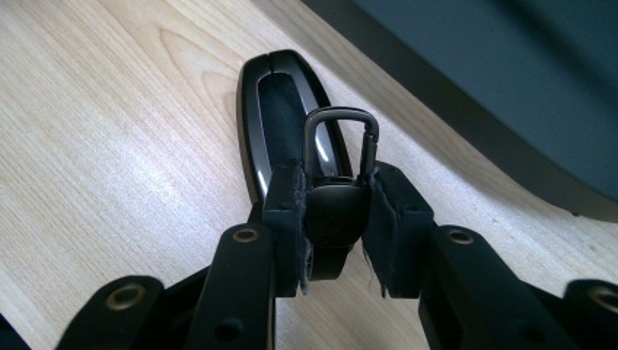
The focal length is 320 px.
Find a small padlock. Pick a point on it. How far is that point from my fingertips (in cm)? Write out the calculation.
Where the fingertips would meet: pixel (333, 193), depth ≈ 11.2 cm
Small padlock: pixel (337, 201), depth ≈ 9.1 cm
Forward = object depth - fingertip depth = 9.1 - 11.2 = -2.1 cm
Right of the fingertips ≈ -0.1 cm
Down from the fingertips ≈ 0.1 cm
Straight-line distance = sqrt(forward^2 + right^2 + down^2) = sqrt((-2.1)^2 + (-0.1)^2 + 0.1^2) = 2.1 cm
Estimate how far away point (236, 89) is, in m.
0.143
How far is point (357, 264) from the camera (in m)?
0.133
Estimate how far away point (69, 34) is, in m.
0.150
